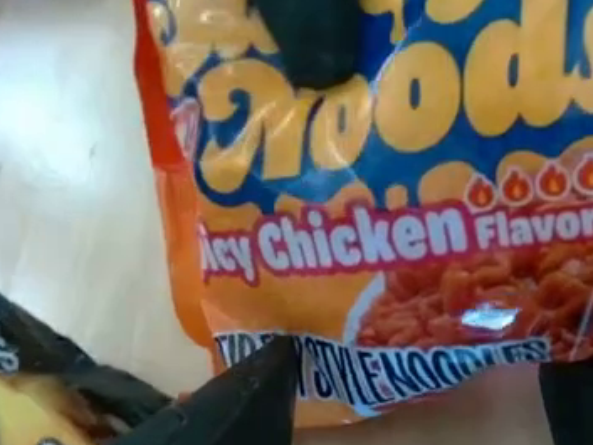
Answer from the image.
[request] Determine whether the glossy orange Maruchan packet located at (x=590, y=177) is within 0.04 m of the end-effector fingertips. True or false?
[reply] false
